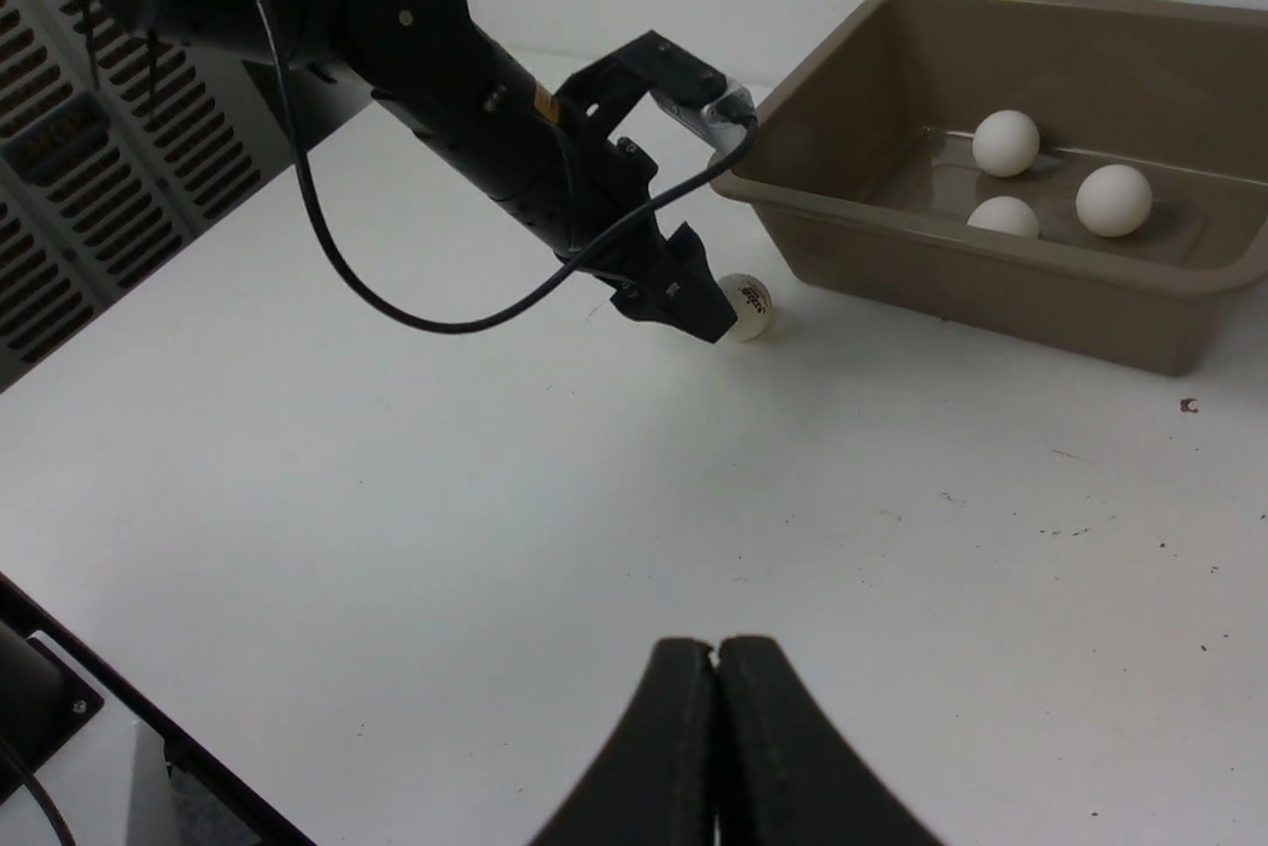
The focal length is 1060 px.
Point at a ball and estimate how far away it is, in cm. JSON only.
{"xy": [1112, 201], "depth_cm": 59.5}
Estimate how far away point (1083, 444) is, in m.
0.533
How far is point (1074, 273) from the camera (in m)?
0.492
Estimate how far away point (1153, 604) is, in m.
0.467
